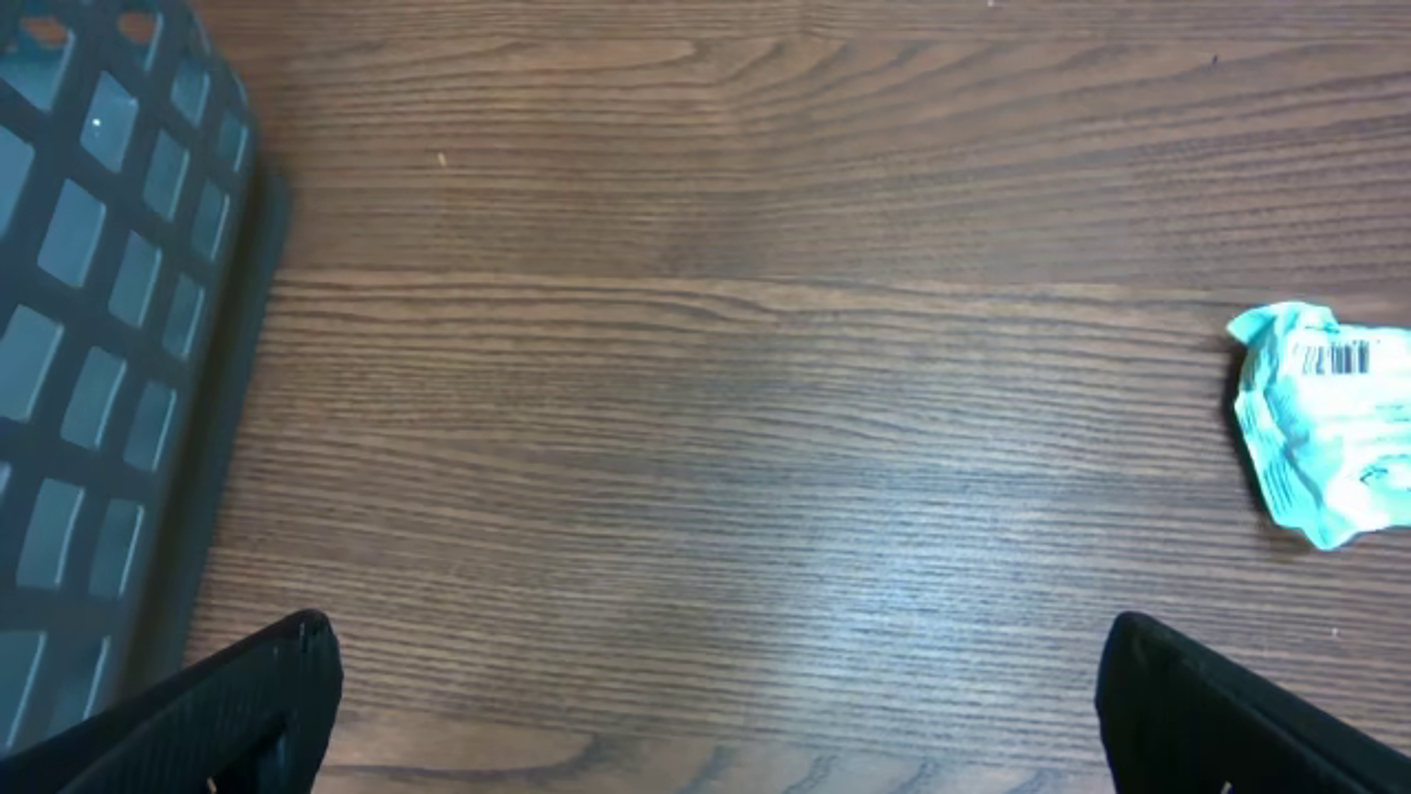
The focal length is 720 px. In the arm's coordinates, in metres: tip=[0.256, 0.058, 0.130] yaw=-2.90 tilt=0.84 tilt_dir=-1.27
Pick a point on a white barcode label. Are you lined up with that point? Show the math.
White barcode label: pixel (1341, 360)
Where the gripper would land if it went straight down: (733, 672)
Error right in the picture: about 0.193 m
Error up in the picture: about 0.093 m
Picture right, in the arm's axes = (cos(yaw), sin(yaw)) = (cos(-2.90), sin(-2.90)) = (-0.971, -0.239)
Picture up, in the arm's axes = (-sin(yaw), cos(yaw)) = (0.239, -0.971)
Move = error right * picture right + error up * picture up = 0.193 * (-0.971, -0.239) + 0.093 * (0.239, -0.971) = (-0.165, -0.136) m
Goal = tip + move = (0.256, 0.058) + (-0.165, -0.136) = (0.091, -0.078) m
Distance to move = sqrt((-0.165)^2 + (-0.136)^2) = 0.214 m
Lined up (within 0.02 m)? 0.214 >= 0.02, so no
